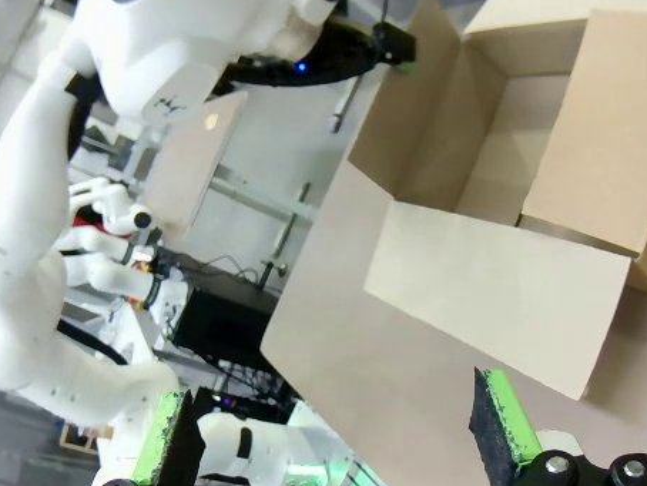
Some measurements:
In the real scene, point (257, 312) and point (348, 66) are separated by 64.7 inches, point to point.
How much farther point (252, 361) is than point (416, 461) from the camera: 57.9 inches.
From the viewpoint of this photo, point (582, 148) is 16.5 inches away.
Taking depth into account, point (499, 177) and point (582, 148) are 9.4 inches apart.
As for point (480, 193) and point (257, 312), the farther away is point (257, 312).
